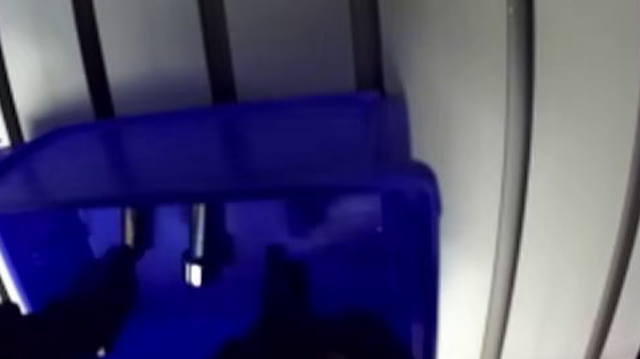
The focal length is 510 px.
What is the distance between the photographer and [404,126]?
0.139m

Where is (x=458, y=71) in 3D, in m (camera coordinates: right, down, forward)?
(0.045, -0.035, 0.160)

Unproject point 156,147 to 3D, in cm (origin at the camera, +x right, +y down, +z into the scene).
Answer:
(-4.6, -0.9, 13.8)

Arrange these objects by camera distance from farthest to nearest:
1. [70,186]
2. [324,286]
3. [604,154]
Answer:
[324,286] > [604,154] > [70,186]

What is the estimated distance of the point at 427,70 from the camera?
16.1 centimetres

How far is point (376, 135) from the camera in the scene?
0.130 m

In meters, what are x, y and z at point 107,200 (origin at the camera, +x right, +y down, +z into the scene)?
(-0.048, 0.004, 0.110)

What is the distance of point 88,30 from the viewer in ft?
0.570

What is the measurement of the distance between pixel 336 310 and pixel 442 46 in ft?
0.360

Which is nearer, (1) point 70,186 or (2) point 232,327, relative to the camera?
(1) point 70,186

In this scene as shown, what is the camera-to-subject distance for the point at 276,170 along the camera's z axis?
0.110 meters

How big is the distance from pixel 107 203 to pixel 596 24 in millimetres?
155

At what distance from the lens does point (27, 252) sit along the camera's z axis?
0.181m

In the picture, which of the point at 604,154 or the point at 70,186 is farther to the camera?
the point at 604,154

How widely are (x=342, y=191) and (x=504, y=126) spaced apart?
90mm

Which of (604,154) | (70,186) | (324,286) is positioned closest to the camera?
(70,186)

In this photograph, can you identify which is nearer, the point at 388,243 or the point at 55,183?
the point at 55,183

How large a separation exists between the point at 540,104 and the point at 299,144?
8.8cm

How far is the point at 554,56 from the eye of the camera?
153 millimetres

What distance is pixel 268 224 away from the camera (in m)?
0.190

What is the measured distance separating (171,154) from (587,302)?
171mm

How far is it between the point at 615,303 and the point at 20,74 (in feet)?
0.880

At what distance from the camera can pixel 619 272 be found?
0.621ft
